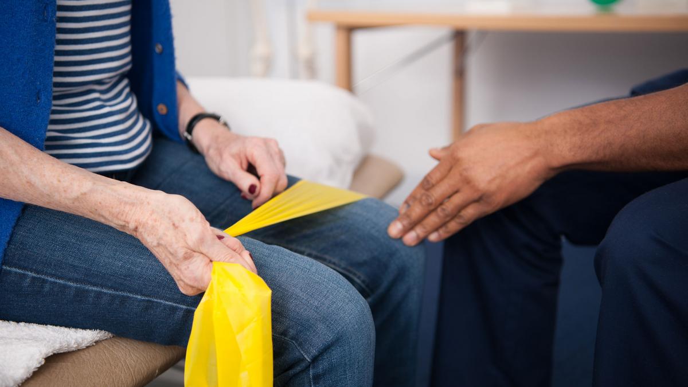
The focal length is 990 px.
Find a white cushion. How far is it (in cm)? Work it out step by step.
Pixel: (295, 122)
Endpoints: (186, 79), (367, 151)
Size in pixels = √((367 - 186)² + (151 - 79)²) = 195 px
Physical size ≈ 38.6 cm
Depth = focal length · physical size / size in pixels = 990 · 38.6 / 195 = 196.0 cm
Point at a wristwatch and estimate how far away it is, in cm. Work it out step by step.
Pixel: (193, 125)
Endpoints: (183, 139), (219, 114)
Size in pixels = √((219 - 183)² + (139 - 114)²) = 44 px
Physical size ≈ 7.0 cm
Depth = focal length · physical size / size in pixels = 990 · 7.0 / 44 = 157.5 cm
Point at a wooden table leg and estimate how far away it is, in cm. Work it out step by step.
Pixel: (458, 86)
Endpoints: (455, 139), (460, 31)
Size in pixels = √((460 - 455)² + (139 - 31)²) = 108 px
Physical size ≈ 34.9 cm
Depth = focal length · physical size / size in pixels = 990 · 34.9 / 108 = 319.9 cm
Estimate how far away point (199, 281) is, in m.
1.23
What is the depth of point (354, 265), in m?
1.50
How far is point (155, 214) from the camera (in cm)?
122.2
